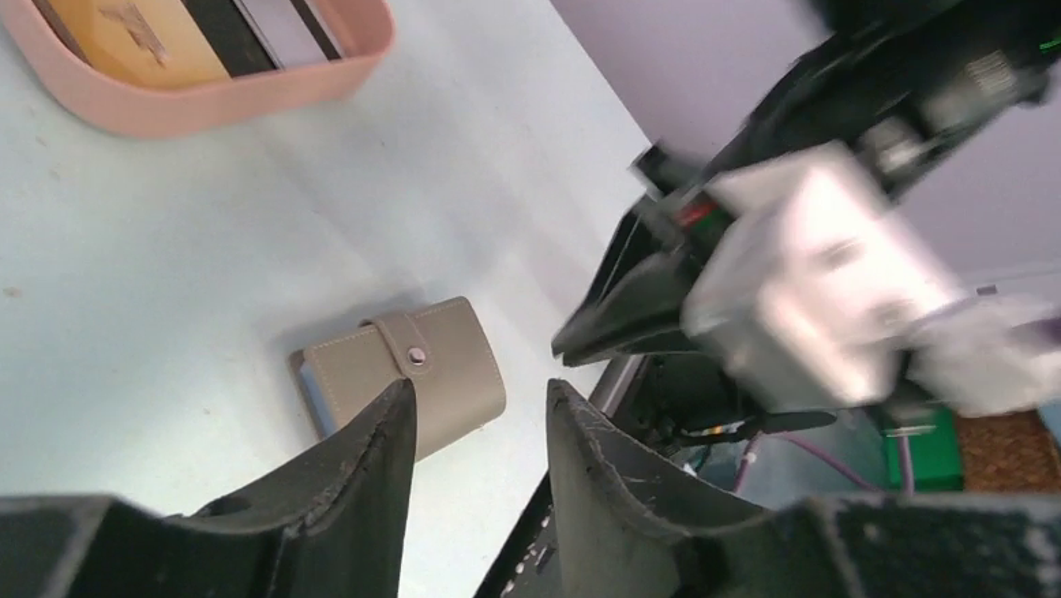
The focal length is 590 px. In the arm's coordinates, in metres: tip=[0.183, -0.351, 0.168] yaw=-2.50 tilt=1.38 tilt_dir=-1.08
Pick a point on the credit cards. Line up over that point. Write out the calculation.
Credit cards: at (130, 22)
Spot straight below the gripper: (265, 484)
Error right in the image ≈ -0.104 m
Error up in the image ≈ 0.192 m
Image right, in the arm's axes = (cos(yaw), sin(yaw)) = (cos(-2.50), sin(-2.50)) = (-0.801, -0.598)
Image up, in the arm's axes = (-sin(yaw), cos(yaw)) = (0.598, -0.801)
Move = error right × image right + error up × image up = -0.104 × (-0.801, -0.598) + 0.192 × (0.598, -0.801) = (0.198, -0.092) m
Target = tip + move = (0.183, -0.351) + (0.198, -0.092) = (0.381, -0.443) m
Distance to move = √(0.198² + (-0.092)²) = 0.218 m
Lined up before the move (within 0.02 m)? 0.218 ≥ 0.02, so no
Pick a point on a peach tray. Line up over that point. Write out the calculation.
Peach tray: at (177, 112)
Spot straight below the gripper: (265, 484)
Error right in the image ≈ -0.075 m
Error up in the image ≈ 0.153 m
Image right, in the arm's axes = (cos(yaw), sin(yaw)) = (cos(-2.50), sin(-2.50)) = (-0.801, -0.598)
Image up, in the arm's axes = (-sin(yaw), cos(yaw)) = (0.598, -0.801)
Move = error right × image right + error up × image up = -0.075 × (-0.801, -0.598) + 0.153 × (0.598, -0.801) = (0.152, -0.078) m
Target = tip + move = (0.183, -0.351) + (0.152, -0.078) = (0.335, -0.429) m
Distance to move = √(0.152² + (-0.078)²) = 0.171 m
Lined up before the move (within 0.02 m)? 0.171 ≥ 0.02, so no
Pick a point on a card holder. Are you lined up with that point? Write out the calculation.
Card holder: at (456, 363)
Spot straight below the gripper: (265, 484)
Error right in the image ≈ 0.081 m
Error up in the image ≈ 0.067 m
Image right, in the arm's axes = (cos(yaw), sin(yaw)) = (cos(-2.50), sin(-2.50)) = (-0.801, -0.598)
Image up, in the arm's axes = (-sin(yaw), cos(yaw)) = (0.598, -0.801)
Move = error right × image right + error up × image up = 0.081 × (-0.801, -0.598) + 0.067 × (0.598, -0.801) = (-0.025, -0.102) m
Target = tip + move = (0.183, -0.351) + (-0.025, -0.102) = (0.158, -0.453) m
Distance to move = √((-0.025)² + (-0.102)²) = 0.105 m
Lined up (within 0.02 m)? 0.105 ≥ 0.02, so no
